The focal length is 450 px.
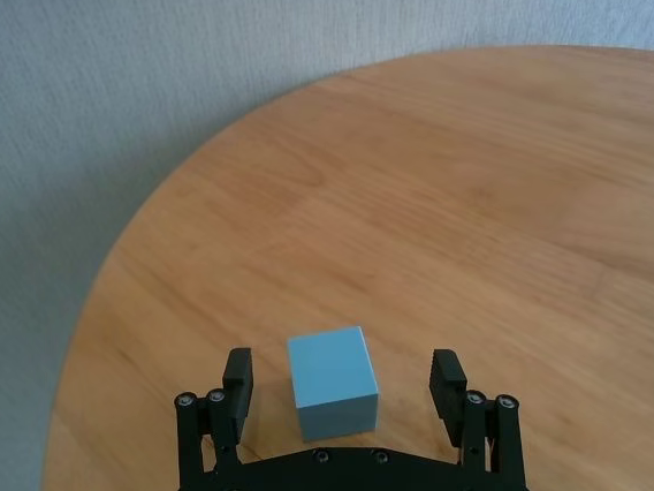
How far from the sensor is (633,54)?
417 millimetres

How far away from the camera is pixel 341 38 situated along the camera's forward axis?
40.7cm

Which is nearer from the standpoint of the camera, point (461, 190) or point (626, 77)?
point (461, 190)

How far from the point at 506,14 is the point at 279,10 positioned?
240 millimetres

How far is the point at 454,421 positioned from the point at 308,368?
0.054 metres

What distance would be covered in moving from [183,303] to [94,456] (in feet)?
0.262

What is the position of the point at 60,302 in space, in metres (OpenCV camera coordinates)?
(-0.284, 0.061, 0.470)

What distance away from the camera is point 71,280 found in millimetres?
459

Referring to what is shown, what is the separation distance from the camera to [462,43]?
0.461 meters

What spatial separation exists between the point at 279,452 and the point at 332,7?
354mm

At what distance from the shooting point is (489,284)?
234 mm

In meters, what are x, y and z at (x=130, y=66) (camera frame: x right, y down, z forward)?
(-0.156, -0.142, 0.353)

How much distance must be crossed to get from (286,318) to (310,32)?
0.279 meters

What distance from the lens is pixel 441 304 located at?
22.5 cm

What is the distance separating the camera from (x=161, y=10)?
0.337 m

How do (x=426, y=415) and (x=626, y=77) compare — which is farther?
(x=626, y=77)

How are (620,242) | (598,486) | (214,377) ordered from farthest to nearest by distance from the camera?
(620,242), (214,377), (598,486)

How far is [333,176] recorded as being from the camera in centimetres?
30.6

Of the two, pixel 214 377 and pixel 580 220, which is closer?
pixel 214 377

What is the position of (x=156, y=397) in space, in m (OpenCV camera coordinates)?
(-0.075, 0.066, 0.194)

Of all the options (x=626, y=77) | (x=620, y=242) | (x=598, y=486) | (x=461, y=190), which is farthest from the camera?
(x=626, y=77)

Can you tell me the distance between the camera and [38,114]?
34.9 cm

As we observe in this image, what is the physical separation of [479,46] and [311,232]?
0.329 m
